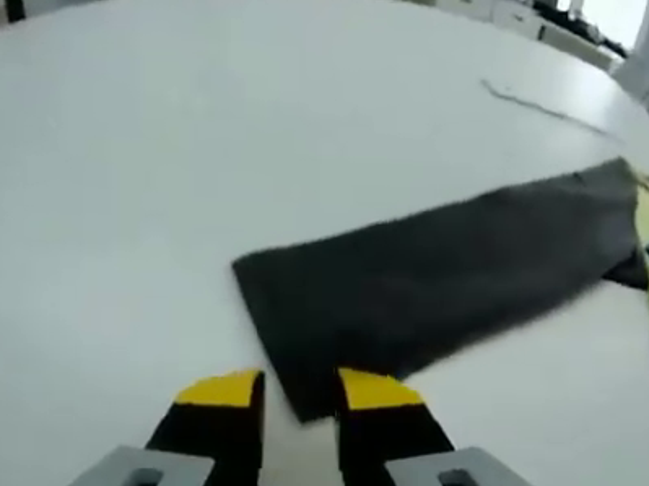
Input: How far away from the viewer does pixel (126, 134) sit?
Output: Roughly 26.5 cm.
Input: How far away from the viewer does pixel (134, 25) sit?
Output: Roughly 55.3 cm.
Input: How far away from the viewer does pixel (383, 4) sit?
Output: Roughly 74.4 cm.
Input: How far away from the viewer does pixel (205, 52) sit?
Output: Roughly 42.0 cm.
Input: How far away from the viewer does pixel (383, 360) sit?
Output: Roughly 15.4 cm.
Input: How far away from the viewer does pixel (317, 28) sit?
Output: Roughly 54.1 cm.
